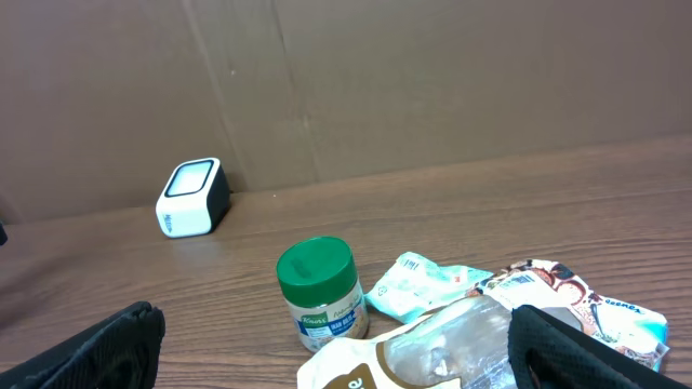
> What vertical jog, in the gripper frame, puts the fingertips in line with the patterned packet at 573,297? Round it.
The TCP, moving up or down in the end effector's frame to center on the patterned packet at 573,297, needs to go 9 centimeters down.
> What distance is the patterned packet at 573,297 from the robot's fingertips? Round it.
The fingertips are 22 centimeters from the patterned packet at 573,297.
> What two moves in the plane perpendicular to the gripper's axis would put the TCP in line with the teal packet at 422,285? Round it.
To line the gripper up with the teal packet at 422,285 in its own frame, it should move 7 centimeters right and 14 centimeters down.
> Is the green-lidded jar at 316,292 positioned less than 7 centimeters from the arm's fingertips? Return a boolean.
False
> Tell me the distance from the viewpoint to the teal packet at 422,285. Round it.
Maybe 33 centimeters.
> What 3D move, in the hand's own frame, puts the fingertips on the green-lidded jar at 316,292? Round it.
The TCP reaches the green-lidded jar at 316,292 after a tool-frame translation of 2 centimeters left, 11 centimeters down and 14 centimeters forward.
